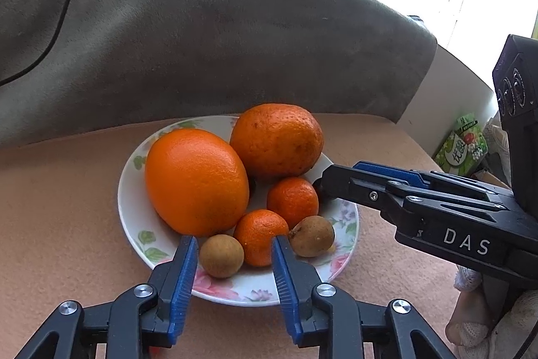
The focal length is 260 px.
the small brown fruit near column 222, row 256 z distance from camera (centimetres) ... 14
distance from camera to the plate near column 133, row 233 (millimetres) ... 141
